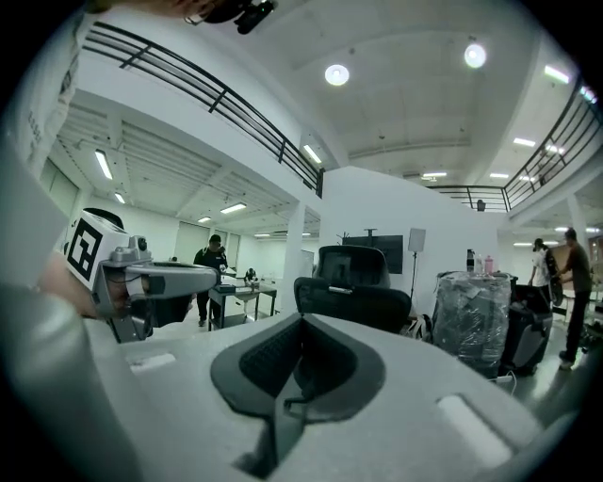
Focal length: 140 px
How do the point at (314,144) and the point at (323,232) compare, which is closer to the camera? Return JSON. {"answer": "point at (323,232)"}
Give me the range from the camera to the point at (245,214). Use feet. Return JSON. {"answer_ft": 14.6}
What distance separates the point at (245,214) from the point at (420,201) (feet)? Return JSON. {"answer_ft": 15.6}
Judging by depth only, is the point at (420,201) nearer to the viewer than the point at (195,165)? Return JSON. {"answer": false}
